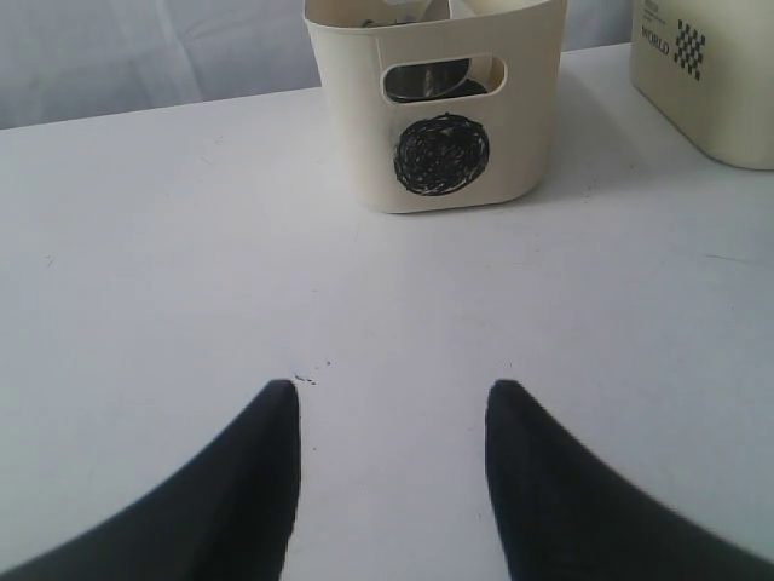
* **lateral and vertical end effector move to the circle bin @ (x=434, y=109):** right 30 mm, then up 30 mm
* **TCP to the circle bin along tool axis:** 295 mm
